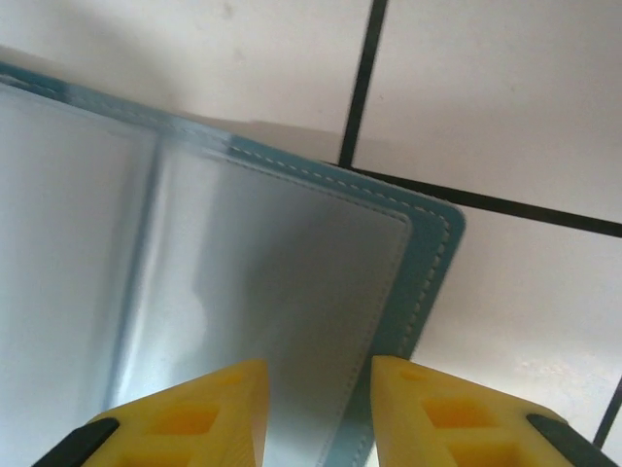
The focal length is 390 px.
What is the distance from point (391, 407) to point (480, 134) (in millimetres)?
71

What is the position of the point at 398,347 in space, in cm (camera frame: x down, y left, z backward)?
(2.9, -2.3, -9.9)

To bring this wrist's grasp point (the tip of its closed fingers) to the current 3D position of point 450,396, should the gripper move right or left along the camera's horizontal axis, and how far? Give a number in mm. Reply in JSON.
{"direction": "right", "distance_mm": 23}

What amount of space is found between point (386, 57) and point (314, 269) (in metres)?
0.06

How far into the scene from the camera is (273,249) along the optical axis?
0.332 feet

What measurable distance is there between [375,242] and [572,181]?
0.06 m

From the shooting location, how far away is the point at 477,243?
10.7 centimetres

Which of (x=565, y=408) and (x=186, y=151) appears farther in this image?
(x=565, y=408)

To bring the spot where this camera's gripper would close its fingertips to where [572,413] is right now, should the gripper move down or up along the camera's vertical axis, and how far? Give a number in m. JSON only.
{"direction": "down", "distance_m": 0.021}

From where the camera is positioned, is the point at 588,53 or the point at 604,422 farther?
the point at 604,422

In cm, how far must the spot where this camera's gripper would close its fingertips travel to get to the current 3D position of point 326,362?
1.1

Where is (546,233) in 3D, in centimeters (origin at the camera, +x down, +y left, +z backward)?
(-0.1, -6.6, -10.6)

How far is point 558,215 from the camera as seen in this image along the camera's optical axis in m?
0.10

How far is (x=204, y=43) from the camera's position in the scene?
0.308 ft

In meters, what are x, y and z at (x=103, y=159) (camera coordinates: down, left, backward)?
(-0.020, 0.054, -0.099)

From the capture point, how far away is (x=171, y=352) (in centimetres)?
11.2

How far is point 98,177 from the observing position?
100 mm

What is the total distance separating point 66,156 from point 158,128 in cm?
2.6

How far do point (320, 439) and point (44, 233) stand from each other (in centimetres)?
9.6

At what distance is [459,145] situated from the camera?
0.329 feet

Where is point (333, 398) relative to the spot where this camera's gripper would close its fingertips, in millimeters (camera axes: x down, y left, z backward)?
(10, -4, -13)

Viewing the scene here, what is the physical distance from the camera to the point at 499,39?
0.09 meters

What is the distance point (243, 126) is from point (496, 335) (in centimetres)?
9.4

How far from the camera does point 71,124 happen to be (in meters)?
0.10
